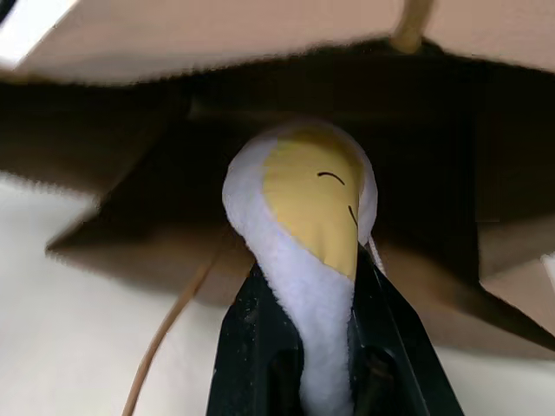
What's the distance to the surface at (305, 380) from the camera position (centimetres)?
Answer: 5.8 centimetres
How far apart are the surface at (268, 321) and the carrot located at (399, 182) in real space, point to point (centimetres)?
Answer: no carrot in view
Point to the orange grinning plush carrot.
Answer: no orange grinning plush carrot visible
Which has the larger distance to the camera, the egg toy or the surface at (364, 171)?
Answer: the surface at (364, 171)
